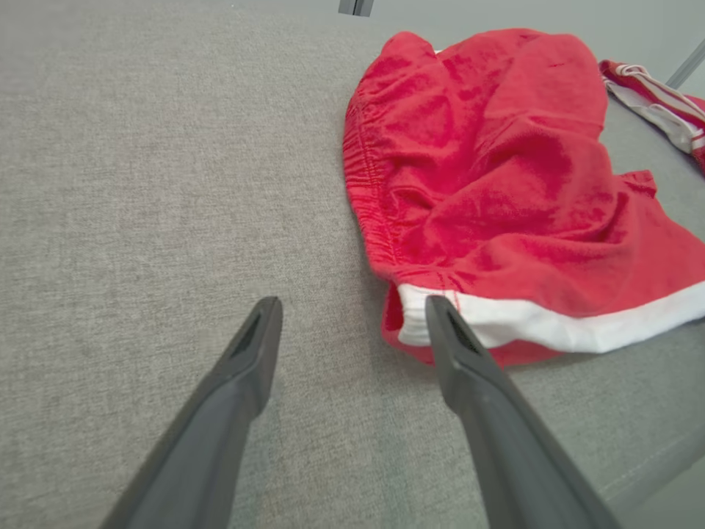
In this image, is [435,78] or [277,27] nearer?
[435,78]

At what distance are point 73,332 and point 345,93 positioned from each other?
0.209m

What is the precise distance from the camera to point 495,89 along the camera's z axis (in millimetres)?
212

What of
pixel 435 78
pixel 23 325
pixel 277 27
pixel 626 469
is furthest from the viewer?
pixel 277 27

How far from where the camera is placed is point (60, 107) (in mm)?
185

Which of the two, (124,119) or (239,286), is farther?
(124,119)

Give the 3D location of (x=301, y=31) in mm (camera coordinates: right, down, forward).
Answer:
(-43, -196, 300)

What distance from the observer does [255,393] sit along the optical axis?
8.1cm

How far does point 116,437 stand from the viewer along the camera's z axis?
0.118 meters

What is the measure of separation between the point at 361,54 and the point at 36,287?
275 mm

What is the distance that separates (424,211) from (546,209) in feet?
0.183

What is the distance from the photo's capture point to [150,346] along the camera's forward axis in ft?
0.438

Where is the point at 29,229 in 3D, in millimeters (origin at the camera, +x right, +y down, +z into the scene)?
(-130, -14, 144)

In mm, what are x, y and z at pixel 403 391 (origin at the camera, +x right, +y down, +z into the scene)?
(21, 53, 152)

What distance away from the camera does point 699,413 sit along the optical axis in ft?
0.654

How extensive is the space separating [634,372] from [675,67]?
47.69 inches

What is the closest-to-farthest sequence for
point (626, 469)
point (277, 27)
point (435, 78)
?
point (626, 469), point (435, 78), point (277, 27)

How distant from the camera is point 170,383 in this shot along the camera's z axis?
13.0 centimetres

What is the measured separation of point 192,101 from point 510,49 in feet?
0.663

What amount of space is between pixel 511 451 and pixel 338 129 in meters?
0.204

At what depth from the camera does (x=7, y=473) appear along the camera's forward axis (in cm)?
10.6

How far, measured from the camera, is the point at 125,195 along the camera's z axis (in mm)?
163

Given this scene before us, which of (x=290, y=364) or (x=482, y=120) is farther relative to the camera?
(x=482, y=120)
